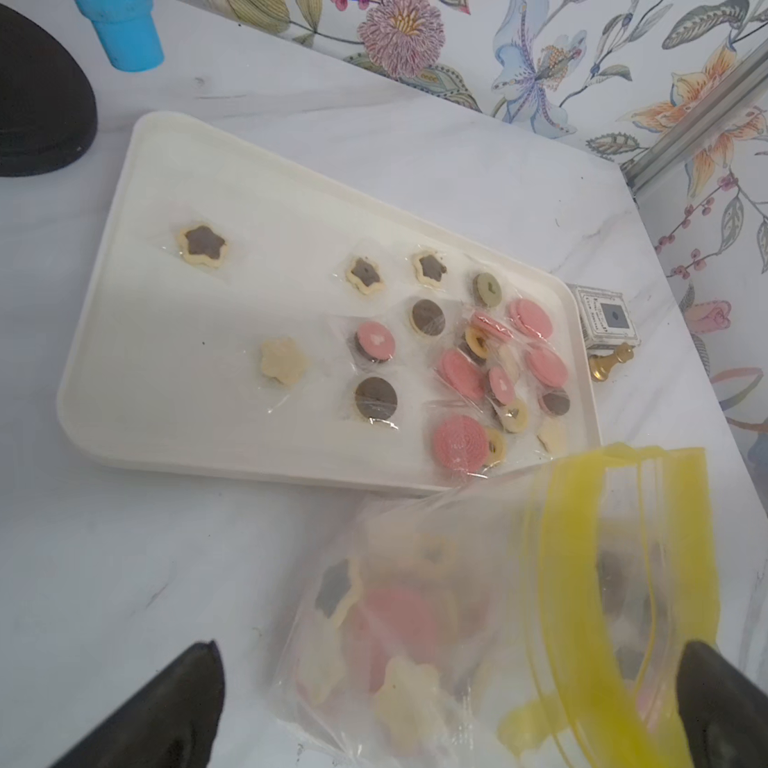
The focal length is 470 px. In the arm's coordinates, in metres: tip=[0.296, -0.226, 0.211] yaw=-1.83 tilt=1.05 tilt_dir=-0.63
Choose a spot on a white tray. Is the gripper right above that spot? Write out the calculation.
White tray: at (168, 397)
Where the gripper would land: (246, 665)
Error right in the image: about -0.067 m
Error up in the image: about 0.125 m
Image right, in the arm's axes = (cos(yaw), sin(yaw)) = (cos(-1.83), sin(-1.83)) = (-0.256, -0.967)
Image up, in the arm's axes = (-sin(yaw), cos(yaw)) = (0.967, -0.256)
Move = error right * image right + error up * image up = -0.067 * (-0.256, -0.967) + 0.125 * (0.967, -0.256) = (0.138, 0.033) m
New position = tip + move = (0.296, -0.226) + (0.138, 0.033) = (0.434, -0.193) m
Length of the move = sqrt(0.138^2 + 0.033^2) = 0.142 m
Lined up (within 0.02 m)? 0.142 >= 0.02, so no
